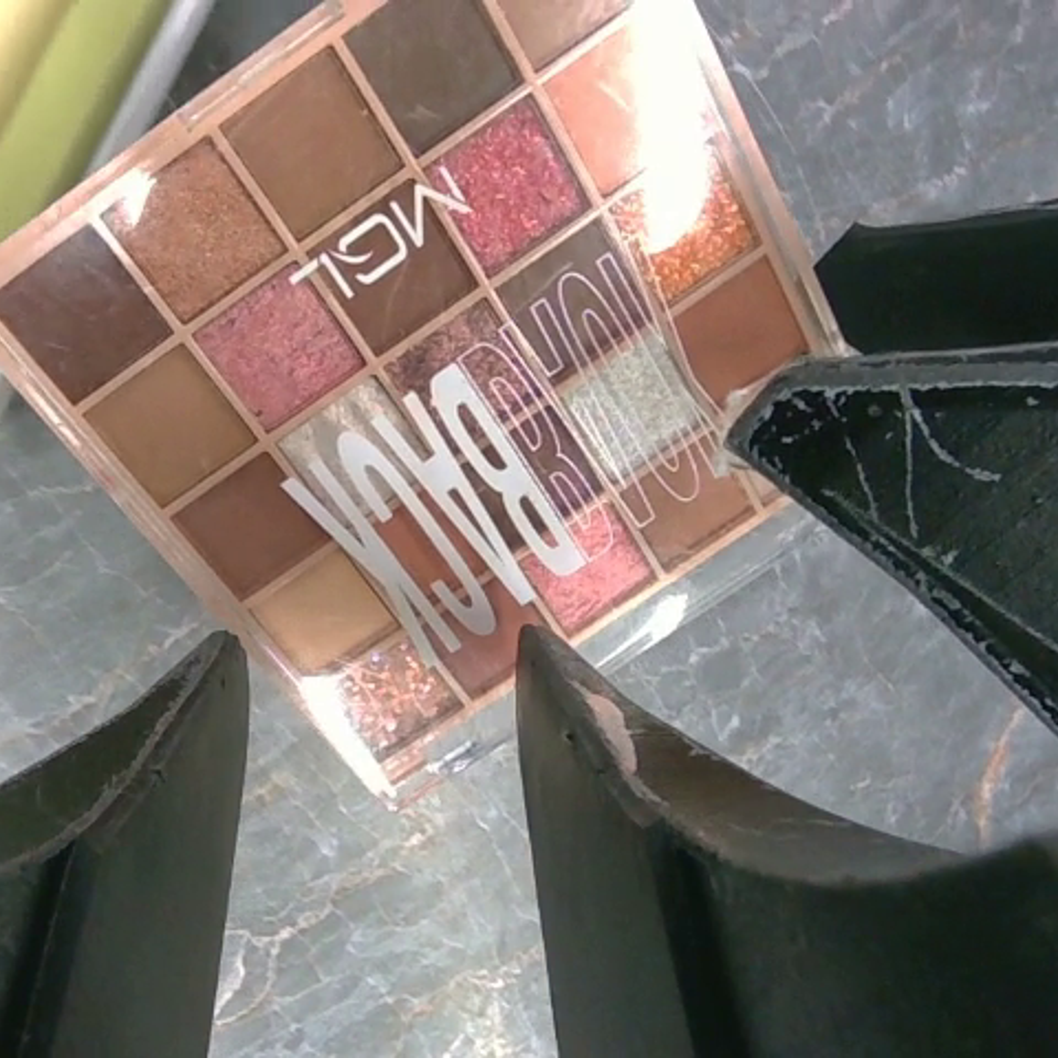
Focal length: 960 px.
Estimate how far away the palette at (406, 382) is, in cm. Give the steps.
Actual size ≈ 10.2 cm
Edges: (173, 558), (746, 128)
Apparent size = sqrt((746 - 173)^2 + (558 - 128)^2) = 716 px
Distance = focal length * actual size / apparent size = 960 * 10.2 / 716 = 13.7 cm
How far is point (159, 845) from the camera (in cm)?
8.4
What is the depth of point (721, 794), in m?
0.08
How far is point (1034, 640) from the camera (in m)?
0.11
